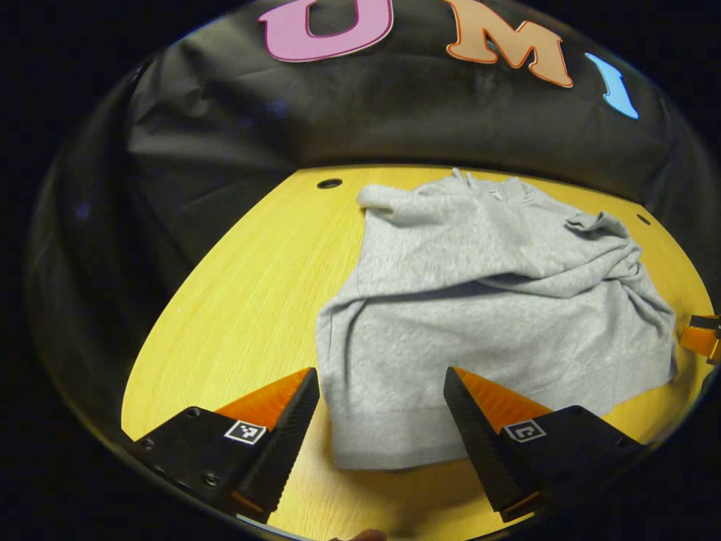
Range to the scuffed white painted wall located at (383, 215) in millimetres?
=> not visible
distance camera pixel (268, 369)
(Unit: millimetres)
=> roughly 182 mm
